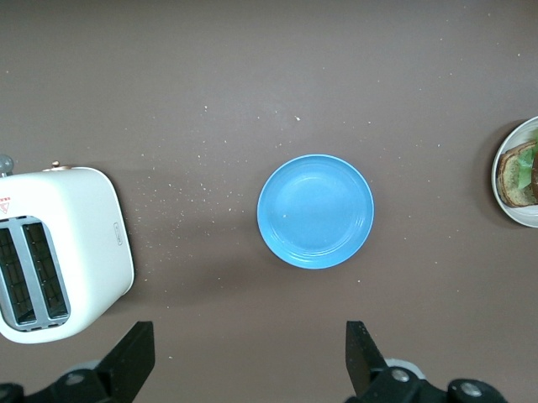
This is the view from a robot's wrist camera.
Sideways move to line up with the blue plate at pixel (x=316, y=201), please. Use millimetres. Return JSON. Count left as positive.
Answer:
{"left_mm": -87}
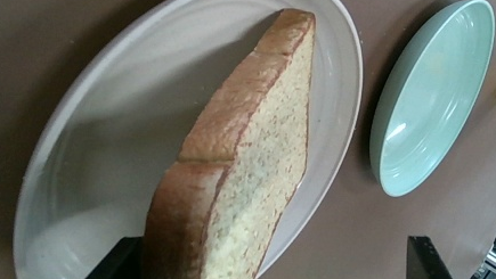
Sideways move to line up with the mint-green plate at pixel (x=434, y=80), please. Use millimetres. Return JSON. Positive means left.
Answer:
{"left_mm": -137}
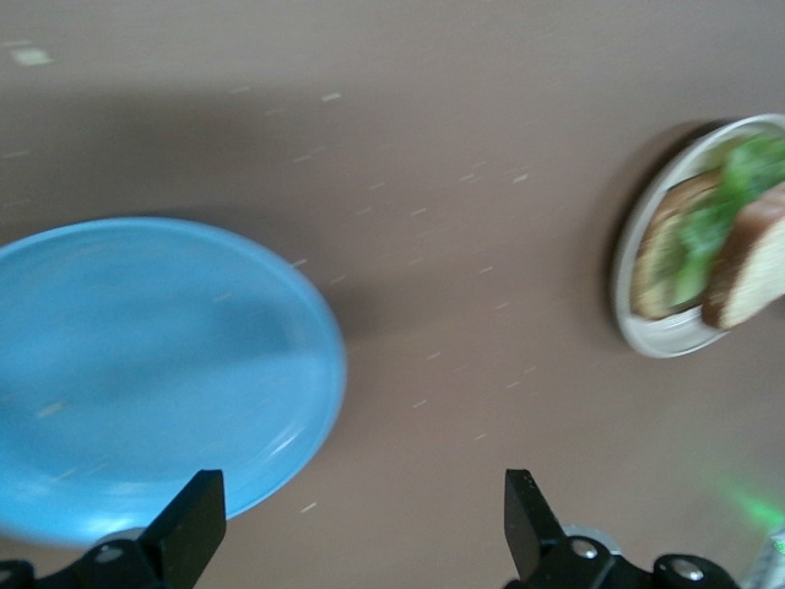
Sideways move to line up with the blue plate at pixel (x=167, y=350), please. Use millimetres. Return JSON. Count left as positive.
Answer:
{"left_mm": 114}
